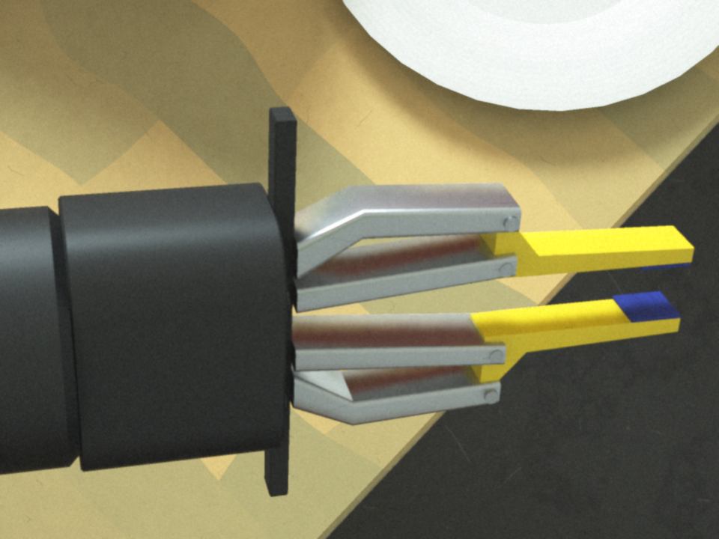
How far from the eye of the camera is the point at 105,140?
629mm

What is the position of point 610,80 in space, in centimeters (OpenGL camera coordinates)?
(11.9, 9.0, -62.3)

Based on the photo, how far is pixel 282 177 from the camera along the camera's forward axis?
1.161 ft

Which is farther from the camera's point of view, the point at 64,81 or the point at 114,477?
the point at 64,81

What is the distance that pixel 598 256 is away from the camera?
39.0cm

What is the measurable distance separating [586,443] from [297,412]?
673mm

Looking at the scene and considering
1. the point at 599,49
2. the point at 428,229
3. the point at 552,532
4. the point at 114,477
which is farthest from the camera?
the point at 552,532

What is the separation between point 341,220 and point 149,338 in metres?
0.062

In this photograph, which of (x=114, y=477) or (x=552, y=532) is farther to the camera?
(x=552, y=532)

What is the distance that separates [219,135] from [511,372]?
662 mm

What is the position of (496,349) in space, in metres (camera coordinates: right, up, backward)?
(0.041, -0.024, -0.394)

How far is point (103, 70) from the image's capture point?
63.7 cm

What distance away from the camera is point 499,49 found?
63.1 centimetres

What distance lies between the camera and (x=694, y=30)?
630mm

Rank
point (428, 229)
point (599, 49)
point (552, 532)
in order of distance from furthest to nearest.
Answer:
1. point (552, 532)
2. point (599, 49)
3. point (428, 229)

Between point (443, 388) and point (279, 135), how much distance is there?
3.95 inches

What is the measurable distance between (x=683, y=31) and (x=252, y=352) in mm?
360

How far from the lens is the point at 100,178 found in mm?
625

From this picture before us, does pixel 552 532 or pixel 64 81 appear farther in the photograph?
pixel 552 532

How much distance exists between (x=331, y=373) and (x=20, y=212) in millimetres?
106

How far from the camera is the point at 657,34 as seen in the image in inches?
24.87

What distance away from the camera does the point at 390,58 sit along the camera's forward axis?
640mm

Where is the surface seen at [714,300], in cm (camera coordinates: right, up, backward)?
(33.9, -3.0, -125.4)
